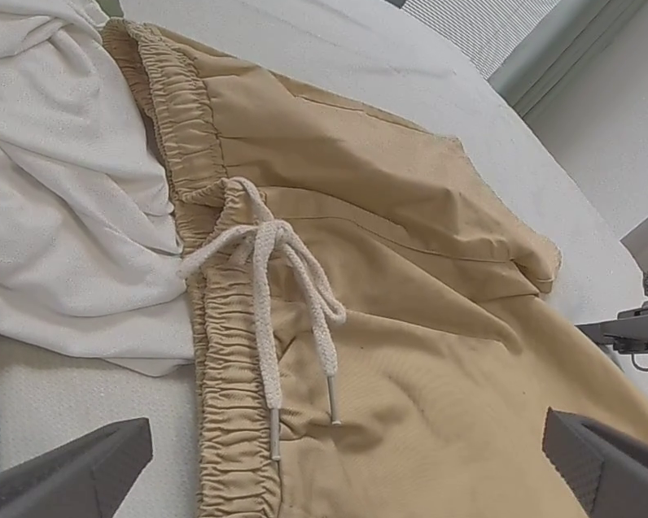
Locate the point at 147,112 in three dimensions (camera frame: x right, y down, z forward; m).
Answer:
(-0.097, -0.078, 0.212)

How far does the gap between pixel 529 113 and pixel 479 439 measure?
6.780 ft

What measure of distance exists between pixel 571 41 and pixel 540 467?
6.363 feet

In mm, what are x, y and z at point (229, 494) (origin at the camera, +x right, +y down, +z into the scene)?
(-33, 83, 138)

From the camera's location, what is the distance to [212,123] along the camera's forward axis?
8.29 inches

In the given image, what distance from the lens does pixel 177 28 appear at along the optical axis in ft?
1.057

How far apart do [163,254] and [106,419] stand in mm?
77

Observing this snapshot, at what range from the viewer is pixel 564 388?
1.095 feet

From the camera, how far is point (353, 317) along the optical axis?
0.769 feet

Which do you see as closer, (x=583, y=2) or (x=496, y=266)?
(x=496, y=266)

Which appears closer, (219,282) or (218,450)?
(218,450)

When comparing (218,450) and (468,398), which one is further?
(468,398)

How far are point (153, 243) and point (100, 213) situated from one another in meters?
0.028

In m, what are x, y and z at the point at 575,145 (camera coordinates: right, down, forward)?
(1.214, -0.525, 1.779)

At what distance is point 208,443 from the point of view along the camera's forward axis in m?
0.148

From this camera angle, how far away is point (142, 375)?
16.5 centimetres

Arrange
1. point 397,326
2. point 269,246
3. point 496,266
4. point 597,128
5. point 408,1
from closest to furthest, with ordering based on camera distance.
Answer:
point 269,246, point 397,326, point 496,266, point 408,1, point 597,128

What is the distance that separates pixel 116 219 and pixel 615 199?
210.3 cm

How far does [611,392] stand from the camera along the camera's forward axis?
1.058 feet

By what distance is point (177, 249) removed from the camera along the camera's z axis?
0.632 ft

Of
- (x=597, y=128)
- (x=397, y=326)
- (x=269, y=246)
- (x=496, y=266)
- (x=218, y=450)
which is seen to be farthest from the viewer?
(x=597, y=128)

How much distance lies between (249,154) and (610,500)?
0.685 feet

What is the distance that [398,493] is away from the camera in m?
0.189
